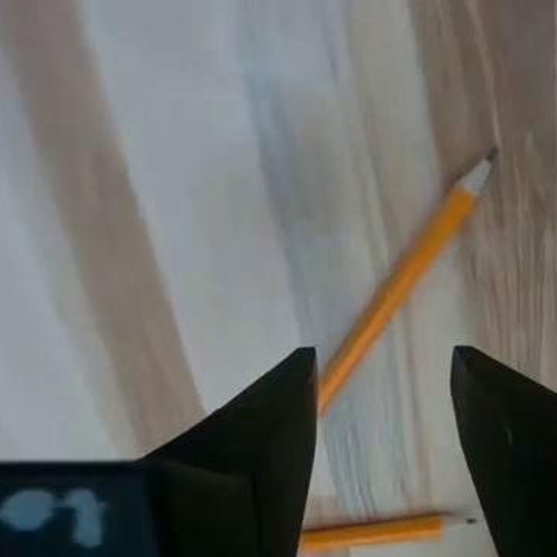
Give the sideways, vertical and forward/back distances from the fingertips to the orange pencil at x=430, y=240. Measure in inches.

right by 0.7 inches / up by 0.6 inches / forward by 2.2 inches

